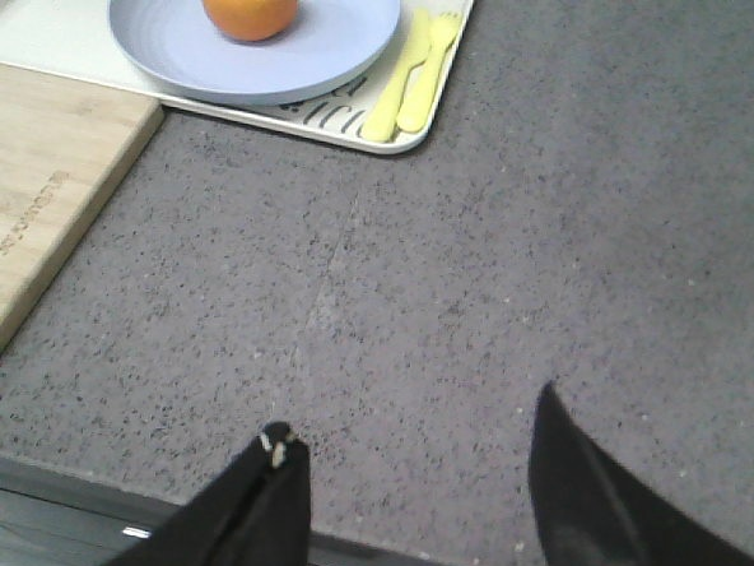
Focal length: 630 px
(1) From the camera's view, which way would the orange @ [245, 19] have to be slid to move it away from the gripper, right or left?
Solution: Left.
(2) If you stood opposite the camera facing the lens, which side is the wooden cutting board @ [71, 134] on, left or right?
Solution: Right.
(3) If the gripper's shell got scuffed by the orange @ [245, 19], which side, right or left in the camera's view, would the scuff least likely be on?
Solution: Right.
